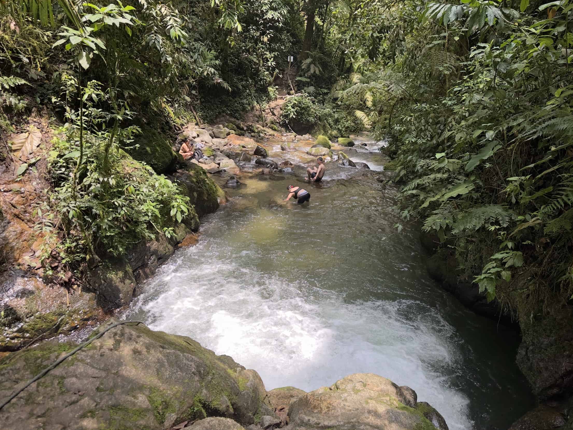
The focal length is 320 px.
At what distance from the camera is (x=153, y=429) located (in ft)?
6.64

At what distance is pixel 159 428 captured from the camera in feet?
6.73

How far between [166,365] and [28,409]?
2.74ft

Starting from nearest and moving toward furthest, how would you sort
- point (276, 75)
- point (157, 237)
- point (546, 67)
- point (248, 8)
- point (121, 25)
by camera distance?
point (546, 67), point (121, 25), point (157, 237), point (248, 8), point (276, 75)

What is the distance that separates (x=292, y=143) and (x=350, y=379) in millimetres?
14945

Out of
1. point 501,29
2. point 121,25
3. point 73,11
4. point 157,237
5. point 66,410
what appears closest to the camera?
point 73,11

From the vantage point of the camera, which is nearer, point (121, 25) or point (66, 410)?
point (66, 410)

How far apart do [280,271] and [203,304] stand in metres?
1.65

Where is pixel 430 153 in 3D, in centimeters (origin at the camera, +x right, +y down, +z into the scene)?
(230, -99, 525)

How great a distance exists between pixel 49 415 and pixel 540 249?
4.25 meters

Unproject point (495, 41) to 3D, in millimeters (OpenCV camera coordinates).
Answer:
(2302, -1914, 3619)

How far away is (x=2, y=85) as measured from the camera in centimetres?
447

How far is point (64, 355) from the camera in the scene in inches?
88.5

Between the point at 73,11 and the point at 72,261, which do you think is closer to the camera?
the point at 73,11

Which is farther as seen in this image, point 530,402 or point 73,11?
point 530,402

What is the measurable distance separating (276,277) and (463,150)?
366 cm

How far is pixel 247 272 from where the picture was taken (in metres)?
6.12

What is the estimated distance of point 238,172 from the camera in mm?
11699

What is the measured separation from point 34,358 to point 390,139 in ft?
29.0

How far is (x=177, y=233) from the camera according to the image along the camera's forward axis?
652cm

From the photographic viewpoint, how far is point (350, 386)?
3.17 meters

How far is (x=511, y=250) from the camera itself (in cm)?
333

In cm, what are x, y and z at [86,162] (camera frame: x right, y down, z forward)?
(-283, -75, 451)
